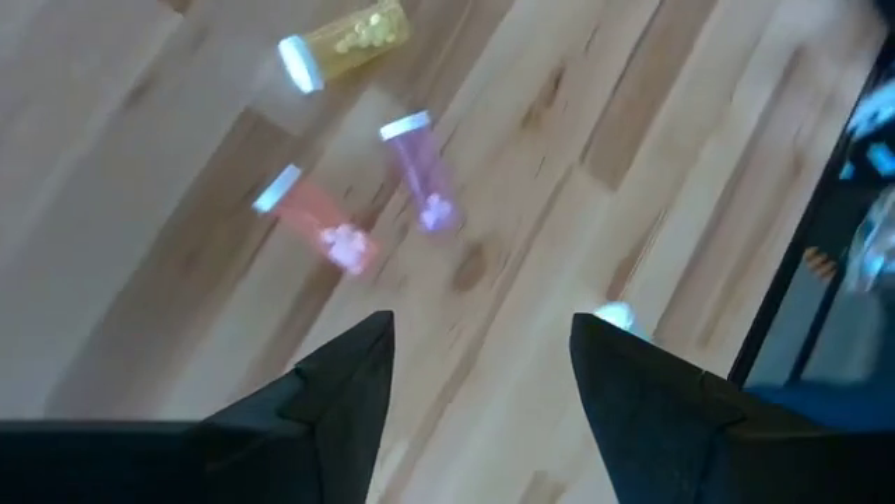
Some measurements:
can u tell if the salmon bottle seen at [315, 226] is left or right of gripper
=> Left.
